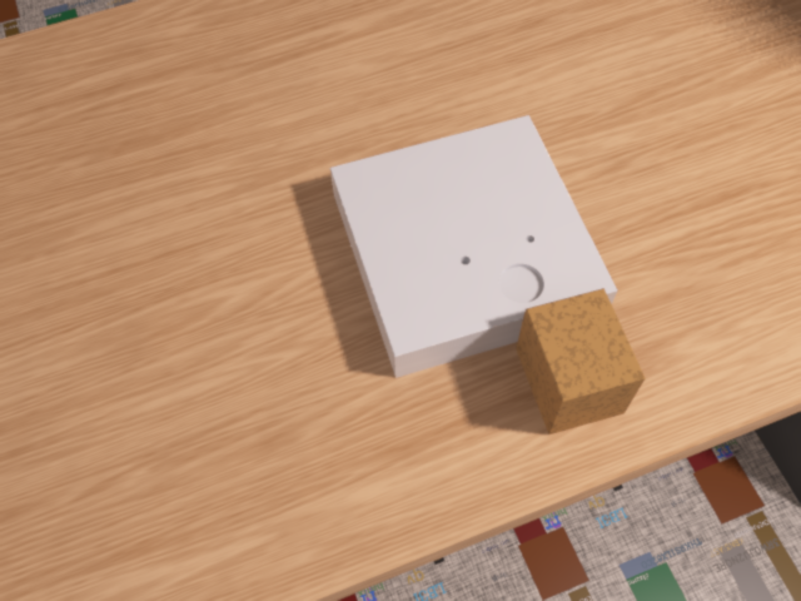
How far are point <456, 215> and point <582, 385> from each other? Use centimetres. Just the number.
15.4
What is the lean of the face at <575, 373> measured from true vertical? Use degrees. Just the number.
90
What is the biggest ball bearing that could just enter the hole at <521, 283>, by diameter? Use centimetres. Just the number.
3.0
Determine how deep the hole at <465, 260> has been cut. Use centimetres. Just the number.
0.7
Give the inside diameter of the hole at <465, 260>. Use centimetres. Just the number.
0.7
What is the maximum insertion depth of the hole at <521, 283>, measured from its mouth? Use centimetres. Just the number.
0.4
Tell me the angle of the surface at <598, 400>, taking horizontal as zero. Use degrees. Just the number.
90
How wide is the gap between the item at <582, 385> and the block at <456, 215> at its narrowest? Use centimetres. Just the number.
0.5
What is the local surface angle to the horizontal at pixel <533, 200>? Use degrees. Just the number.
0
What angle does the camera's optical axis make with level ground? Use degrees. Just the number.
62
